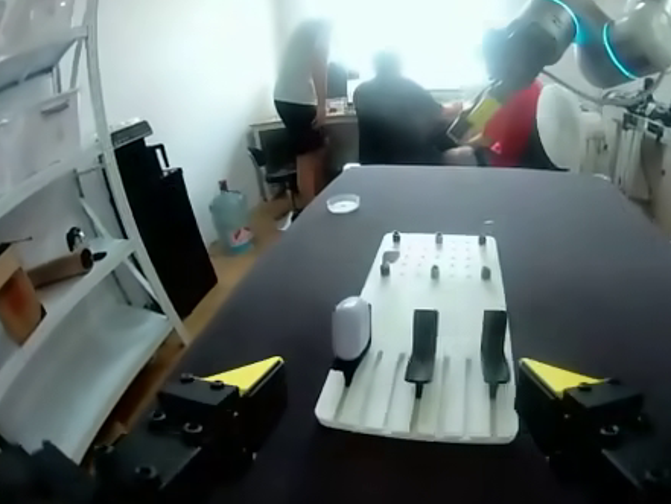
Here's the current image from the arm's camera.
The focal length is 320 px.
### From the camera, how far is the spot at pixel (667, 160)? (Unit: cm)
Relative to the camera, the spot at pixel (667, 160) sits at a depth of 101.1 cm.

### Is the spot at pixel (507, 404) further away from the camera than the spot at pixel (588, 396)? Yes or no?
Yes

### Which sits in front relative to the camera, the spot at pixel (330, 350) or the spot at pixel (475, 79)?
Measured from the camera, the closer of the spot at pixel (330, 350) and the spot at pixel (475, 79) is the spot at pixel (330, 350).

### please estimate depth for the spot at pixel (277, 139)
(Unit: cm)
From the look of it, the spot at pixel (277, 139) is 225.0 cm from the camera.

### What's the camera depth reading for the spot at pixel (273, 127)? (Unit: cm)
The scene depth at the spot at pixel (273, 127) is 231.2 cm.

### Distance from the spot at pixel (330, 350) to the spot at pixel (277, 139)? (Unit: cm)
The real-world distance between the spot at pixel (277, 139) and the spot at pixel (330, 350) is approximately 220.0 cm.

